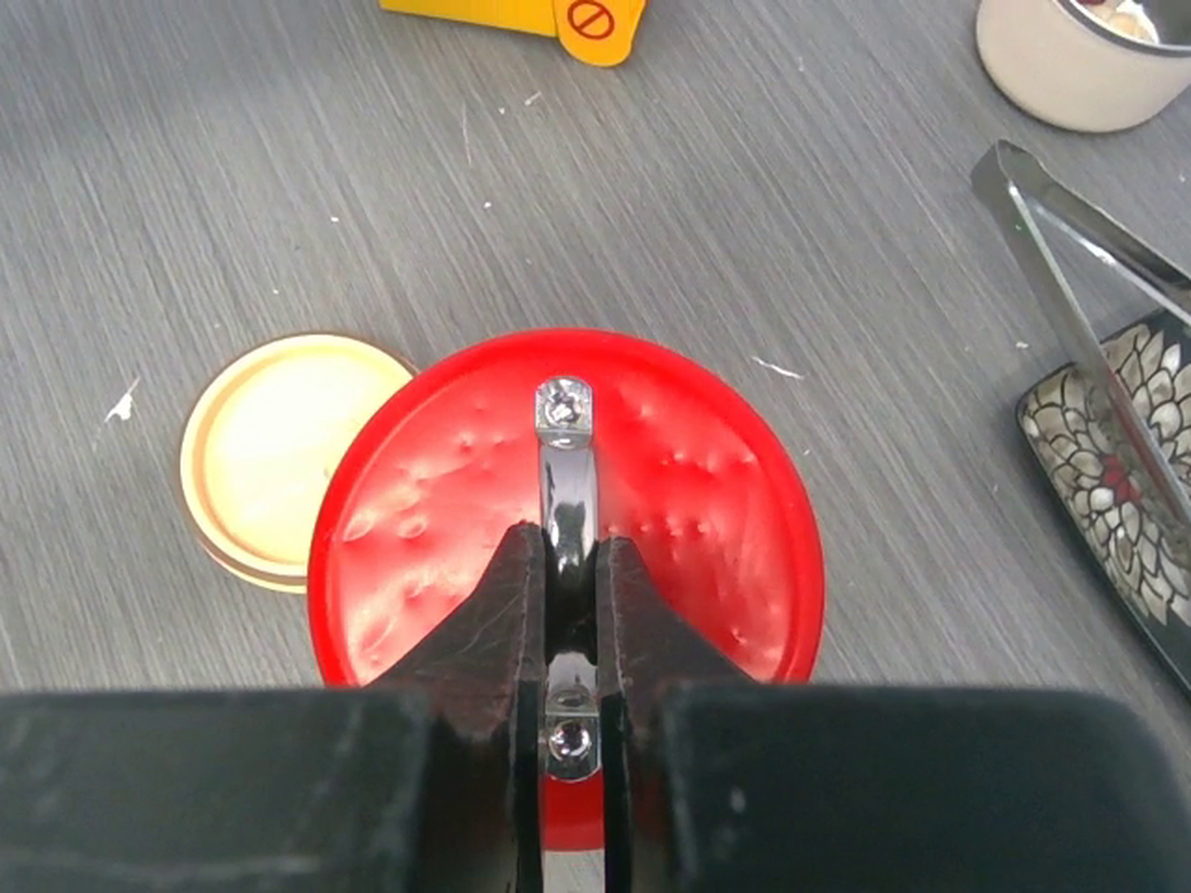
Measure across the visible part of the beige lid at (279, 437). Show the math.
Actual span ≈ 10.6 cm
Edge pixels: (218, 561), (330, 336)
Apparent span = sqrt((330 - 218)^2 + (561 - 336)^2) = 251 px
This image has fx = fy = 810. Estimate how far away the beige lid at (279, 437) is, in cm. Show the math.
Depth = focal length * actual span / apparent span = 810 * 10.6 / 251 = 34.2 cm
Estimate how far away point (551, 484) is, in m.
0.146
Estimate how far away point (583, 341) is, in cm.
16.8
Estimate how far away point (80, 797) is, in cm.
3.1
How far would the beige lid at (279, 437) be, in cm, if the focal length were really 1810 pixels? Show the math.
Depth = focal length * actual span / apparent span = 1810 * 10.6 / 251 = 76.4 cm
